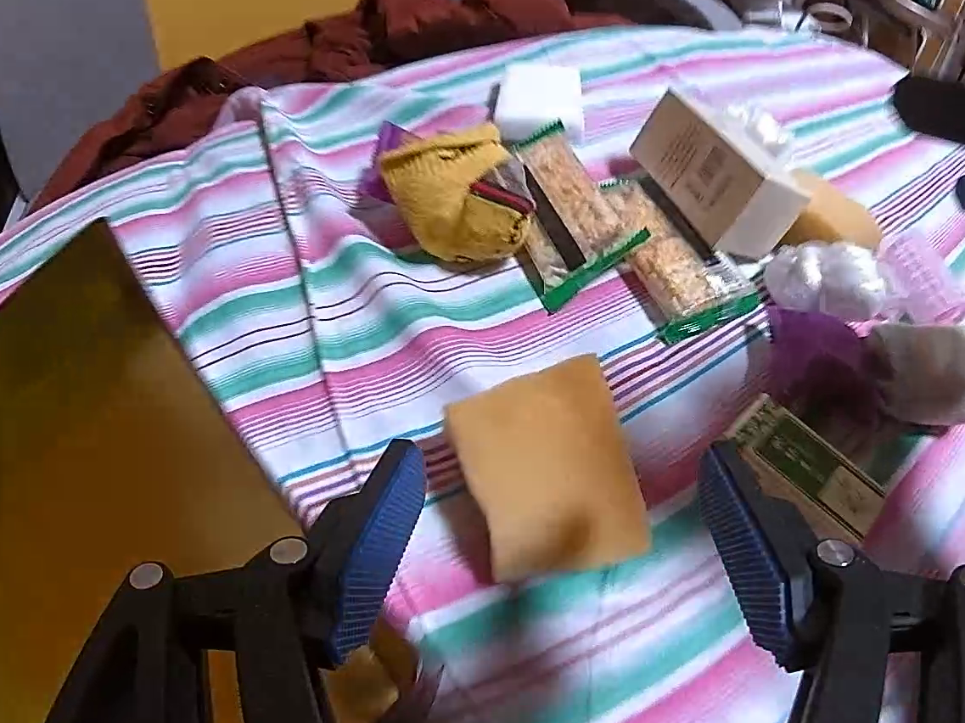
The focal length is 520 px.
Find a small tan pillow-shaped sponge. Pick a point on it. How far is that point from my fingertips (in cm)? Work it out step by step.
Where the fingertips would meet: at (559, 442), depth ≈ 13.1 cm
Small tan pillow-shaped sponge: at (548, 466), depth ≈ 16.3 cm
Forward = object depth - fingertip depth = 16.3 - 13.1 = 3.2 cm
Right of the fingertips ≈ -0.4 cm
Down from the fingertips ≈ 1.7 cm
Straight-line distance = sqrt(forward^2 + right^2 + down^2) = sqrt(3.2^2 + (-0.4)^2 + 1.7^2) = 3.6 cm
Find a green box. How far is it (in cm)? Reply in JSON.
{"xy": [815, 466], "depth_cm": 17.5}
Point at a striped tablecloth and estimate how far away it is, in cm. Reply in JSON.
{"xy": [419, 309], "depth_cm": 23.2}
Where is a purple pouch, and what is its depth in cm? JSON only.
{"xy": [815, 355], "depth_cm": 21.5}
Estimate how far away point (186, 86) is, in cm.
46.5
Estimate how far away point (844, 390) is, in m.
0.218
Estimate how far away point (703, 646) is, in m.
0.156
